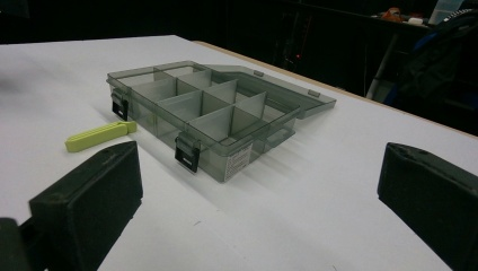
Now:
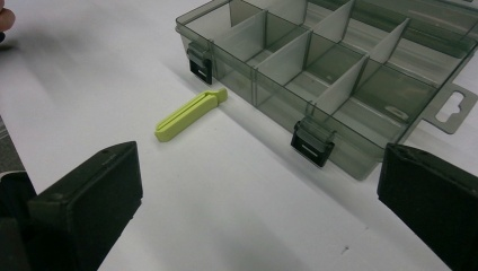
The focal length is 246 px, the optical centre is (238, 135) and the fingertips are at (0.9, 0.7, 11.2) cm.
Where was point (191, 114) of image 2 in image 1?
[102, 133]
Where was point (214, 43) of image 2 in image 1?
[132, 88]
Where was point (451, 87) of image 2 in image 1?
[280, 125]
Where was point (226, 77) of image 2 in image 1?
[140, 118]
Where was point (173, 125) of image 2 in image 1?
[84, 138]
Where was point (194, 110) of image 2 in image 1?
[106, 131]
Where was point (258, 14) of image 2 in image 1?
[170, 78]
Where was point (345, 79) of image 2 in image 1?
[217, 116]
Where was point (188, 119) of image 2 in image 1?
[99, 138]
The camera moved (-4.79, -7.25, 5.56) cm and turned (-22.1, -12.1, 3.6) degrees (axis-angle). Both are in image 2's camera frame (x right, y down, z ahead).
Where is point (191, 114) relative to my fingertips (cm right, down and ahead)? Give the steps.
In image 1: (102, 133)
Lens distortion: small
Corrected for the turn = (102, 133) rotated by (22.1, 12.1, -3.6) degrees = (154, 45)
Disparity in y = 45 - 114 = -69 px
Pixels from centre = 45 - 135 = -90 px
Depth = (focal length × move down - pixels from centre × move ahead) / disparity = (246 × (-7.25) - (-90) × 5.56) / (-69) = (-1783.5 - (-500.4)) / (-69) = -1283.1 / (-69) = 18.6 cm
Right of the camera = (x - centre x) × depth / focal length = (191 - 238) × 18.6 / 246 = -3.6 cm
Down from the camera = (y - centre y) × depth / focal length = (114 - 135) × 18.6 / 246 = -1.6 cm
From the fingertips = (right, down, depth) - fingertips = (-3.6, -1.6, 18.6) - (0.9, 0.7, 11.2) = (-4.5, -2.3, 7.4) cm
Between the fingers? no
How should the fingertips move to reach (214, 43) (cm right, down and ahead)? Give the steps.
In image 1: (132, 88)
Lens distortion: small
Corrected for the turn = (132, 88) rotated by (22.1, 12.1, -3.6) degrees = (172, -10)
Disparity in y = -10 - 43 = -53 px
Pixels from centre = -10 - 135 = -145 px
Depth = (focal length × move down - pixels from centre × move ahead) / disparity = (246 × (-7.25) - (-145) × 5.56) / (-53) = (-1783.5 - (-806.2)) / (-53) = -977.3 / (-53) = 18.4 cm
Right of the camera = (x - centre x) × depth / focal length = (214 - 238) × 18.4 / 246 = -1.8 cm
Down from the camera = (y - centre y) × depth / focal length = (43 - 135) × 18.4 / 246 = -6.9 cm
From the fingertips = (right, down, depth) - fingertips = (-1.8, -6.9, 18.4) - (0.9, 0.7, 11.2) = (-2.7, -7.6, 7.2) cm
Between the fingers? no
